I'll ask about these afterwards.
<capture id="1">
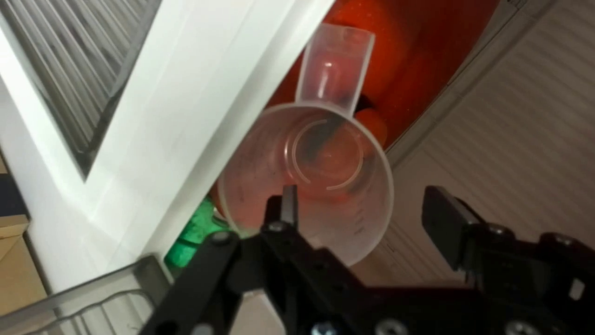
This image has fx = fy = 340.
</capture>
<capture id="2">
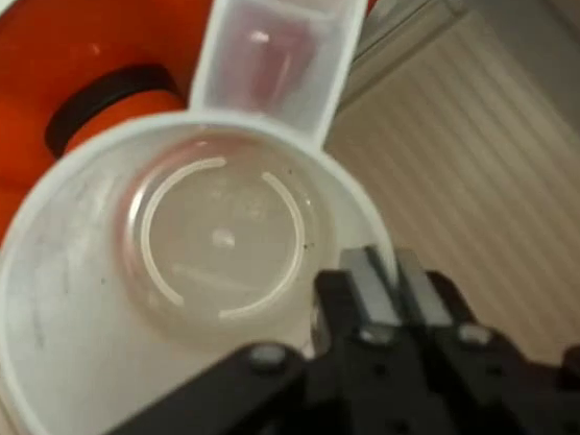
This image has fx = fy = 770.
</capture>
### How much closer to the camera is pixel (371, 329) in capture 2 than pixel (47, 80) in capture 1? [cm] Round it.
9

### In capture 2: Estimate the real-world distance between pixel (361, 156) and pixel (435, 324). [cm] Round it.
33

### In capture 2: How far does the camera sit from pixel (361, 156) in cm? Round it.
46

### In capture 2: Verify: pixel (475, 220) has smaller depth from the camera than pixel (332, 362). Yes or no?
No.

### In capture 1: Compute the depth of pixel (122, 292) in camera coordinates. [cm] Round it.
16

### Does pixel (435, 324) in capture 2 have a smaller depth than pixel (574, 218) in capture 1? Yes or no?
Yes.

